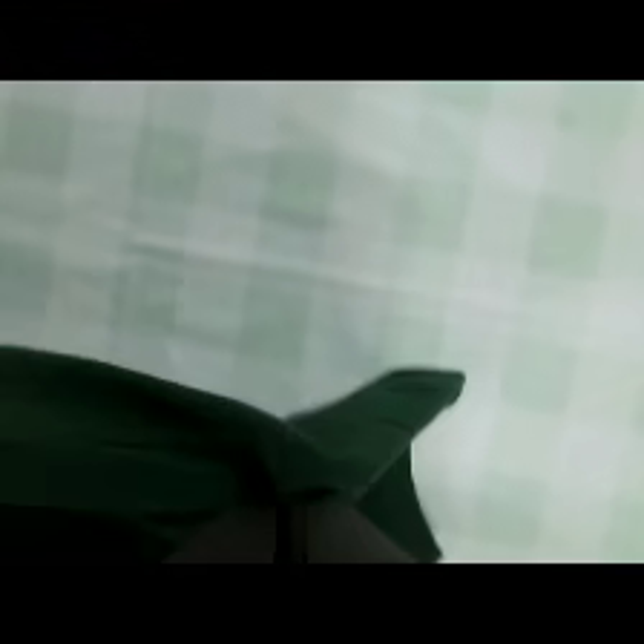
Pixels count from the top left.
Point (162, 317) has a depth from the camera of 40 cm.
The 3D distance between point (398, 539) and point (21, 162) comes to 32 cm.
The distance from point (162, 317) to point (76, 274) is 6 cm.
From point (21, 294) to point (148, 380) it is 9 cm.
